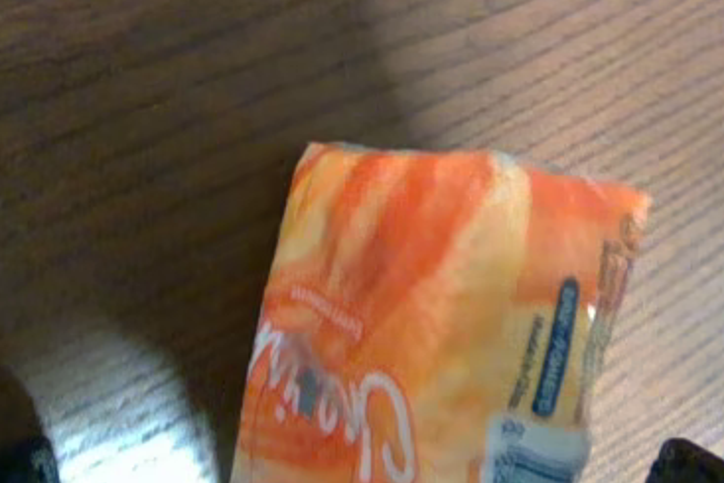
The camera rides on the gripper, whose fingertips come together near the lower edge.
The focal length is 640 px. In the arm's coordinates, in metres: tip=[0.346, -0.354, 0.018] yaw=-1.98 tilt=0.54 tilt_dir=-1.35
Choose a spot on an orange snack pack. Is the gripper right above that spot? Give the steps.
Orange snack pack: at (454, 257)
Spot straight below the gripper: (293, 424)
Offset right in the picture ≈ -0.002 m
Offset up in the picture ≈ 0.037 m
Picture right, in the arm's axes = (cos(yaw), sin(yaw)) = (cos(-1.98), sin(-1.98)) = (-0.398, -0.917)
Picture up, in the arm's axes = (-sin(yaw), cos(yaw)) = (0.917, -0.398)
Move = offset right × picture right + offset up × picture up = -0.002 × (-0.398, -0.917) + 0.037 × (0.917, -0.398) = (0.035, -0.013) m
Goal = tip + move = (0.346, -0.354) + (0.035, -0.013) = (0.381, -0.367) m
Distance to move = √(0.035² + (-0.013)²) = 0.037 m
Lined up (within 0.02 m)? 0.037 ≥ 0.02, so no
